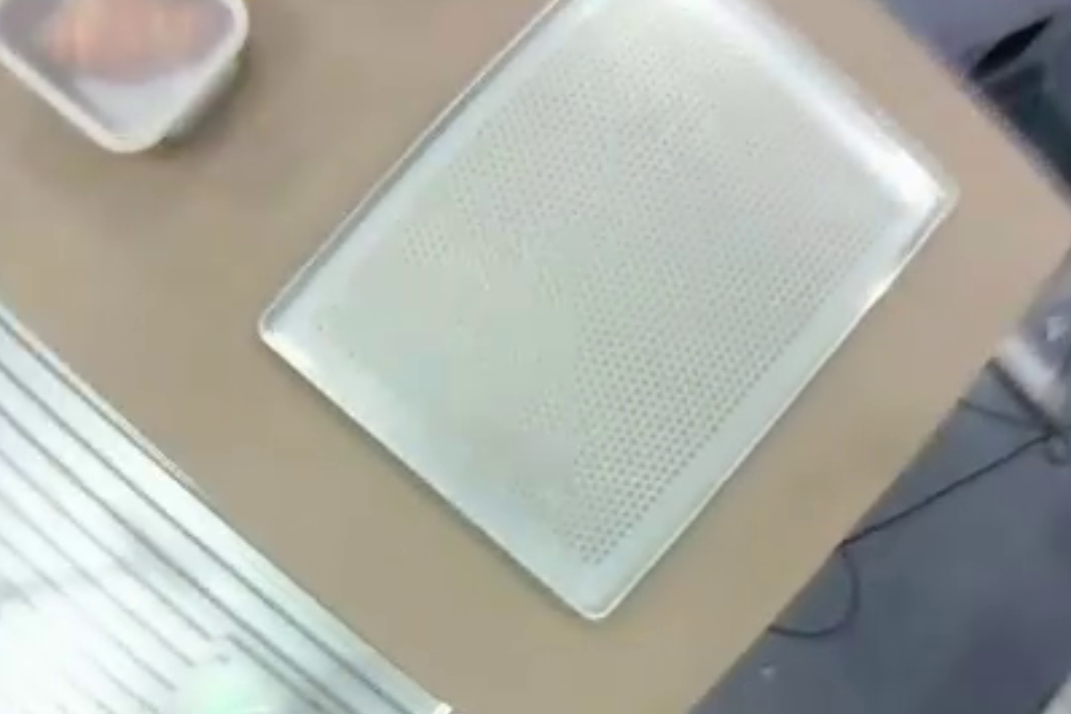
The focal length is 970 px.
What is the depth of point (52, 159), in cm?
63.3
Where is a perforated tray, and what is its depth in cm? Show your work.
Position in the image: (616, 259)
Edges: (446, 116), (785, 410)
Size in pixels = √((785 - 446)² + (410 - 116)²) = 449 px
True size ≈ 30.7 cm
Distance = focal length × true size / size in pixels = 970 × 30.7 / 449 = 66.3 cm
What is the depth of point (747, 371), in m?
0.646
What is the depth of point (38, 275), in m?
0.640
